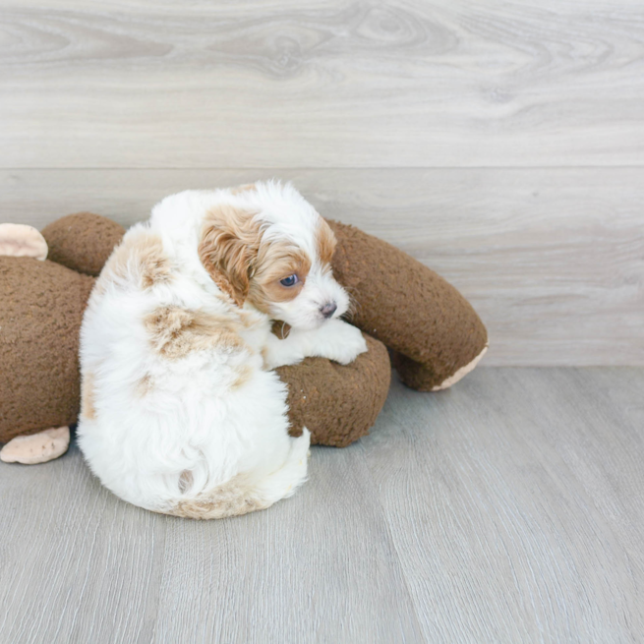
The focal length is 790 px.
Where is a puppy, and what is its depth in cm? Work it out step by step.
Location: (207, 350)
Endpoints: (154, 509), (263, 182)
Span in pixels = sqrt((263 - 154)**2 + (509 - 182)**2) = 345 px
Actual span ~ 23.5 cm
Distance = focal length * actual span / span in pixels = 790 * 23.5 / 345 = 53.8 cm
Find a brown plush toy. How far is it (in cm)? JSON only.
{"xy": [46, 295], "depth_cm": 60.3}
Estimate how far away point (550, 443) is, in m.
0.636
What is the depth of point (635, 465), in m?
0.607
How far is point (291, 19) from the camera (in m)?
0.628
